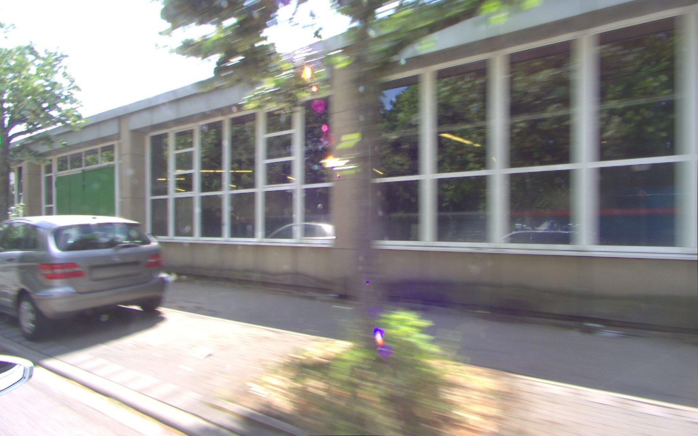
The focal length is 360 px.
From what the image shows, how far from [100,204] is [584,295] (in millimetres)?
14247

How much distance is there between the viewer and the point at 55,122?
8.41 meters

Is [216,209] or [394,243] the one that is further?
[216,209]

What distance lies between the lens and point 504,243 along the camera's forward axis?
573 centimetres

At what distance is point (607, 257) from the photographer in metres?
4.88

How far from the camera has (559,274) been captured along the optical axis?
17.0ft

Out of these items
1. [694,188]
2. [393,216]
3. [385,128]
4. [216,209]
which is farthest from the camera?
[216,209]

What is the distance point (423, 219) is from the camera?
6403mm

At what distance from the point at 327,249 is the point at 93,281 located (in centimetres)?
390

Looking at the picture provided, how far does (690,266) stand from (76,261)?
7.90 m

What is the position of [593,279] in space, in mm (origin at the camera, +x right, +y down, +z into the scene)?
(3403, 734, 4970)

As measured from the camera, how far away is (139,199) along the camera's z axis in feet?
35.2

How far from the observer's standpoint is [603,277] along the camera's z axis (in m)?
4.91

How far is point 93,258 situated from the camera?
195 inches

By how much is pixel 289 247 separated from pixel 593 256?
18.1 feet

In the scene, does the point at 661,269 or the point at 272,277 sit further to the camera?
the point at 272,277

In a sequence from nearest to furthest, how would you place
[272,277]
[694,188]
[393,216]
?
[694,188] < [393,216] < [272,277]

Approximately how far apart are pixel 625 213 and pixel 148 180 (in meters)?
11.7

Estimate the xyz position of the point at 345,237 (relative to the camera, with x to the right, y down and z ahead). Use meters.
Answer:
(-0.07, 0.24, 6.65)

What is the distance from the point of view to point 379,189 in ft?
10.3

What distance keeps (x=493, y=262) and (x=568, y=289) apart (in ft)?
3.49

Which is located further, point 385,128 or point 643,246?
point 643,246

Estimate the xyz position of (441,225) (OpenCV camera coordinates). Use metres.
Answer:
(1.88, 0.03, 7.29)
